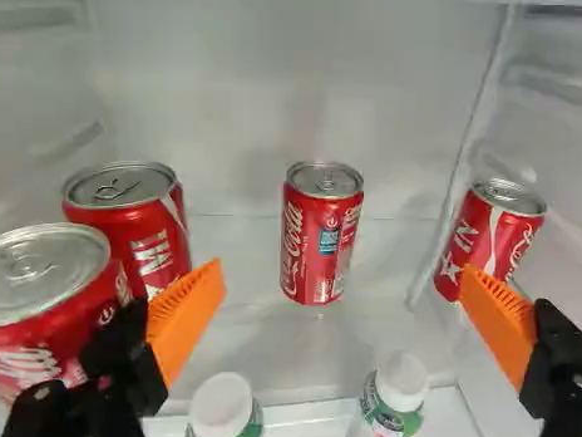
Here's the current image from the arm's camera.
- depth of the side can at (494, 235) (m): 0.192
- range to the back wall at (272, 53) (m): 0.270
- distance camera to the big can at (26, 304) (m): 0.120
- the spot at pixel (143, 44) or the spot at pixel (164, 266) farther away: spot at pixel (143, 44)
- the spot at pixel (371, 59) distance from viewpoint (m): 0.269
